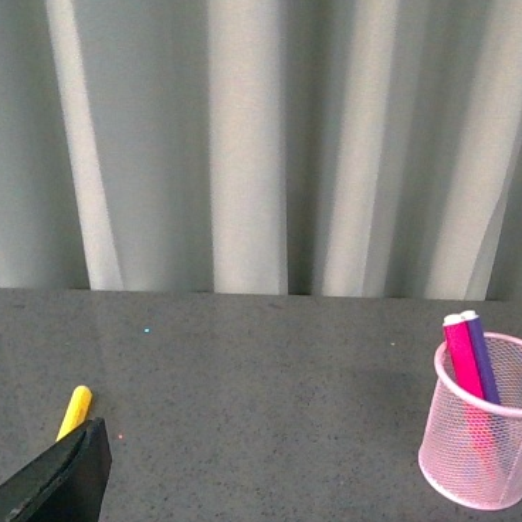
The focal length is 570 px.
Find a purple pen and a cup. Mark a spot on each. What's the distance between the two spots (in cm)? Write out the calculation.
Purple pen: pixel (481, 353), depth ≈ 37.8 cm
Cup: pixel (498, 426), depth ≈ 36.0 cm
Difference across the image ≈ 4.5 cm
Depth difference = 37.8 − 36.0 = 1.8 cm
Distance = √(difference across the image² + depth difference²) = √(4.5² + 1.8²) = 4.8 cm
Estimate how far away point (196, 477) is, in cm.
42.3
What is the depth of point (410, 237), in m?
0.67
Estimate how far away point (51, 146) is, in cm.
61.2
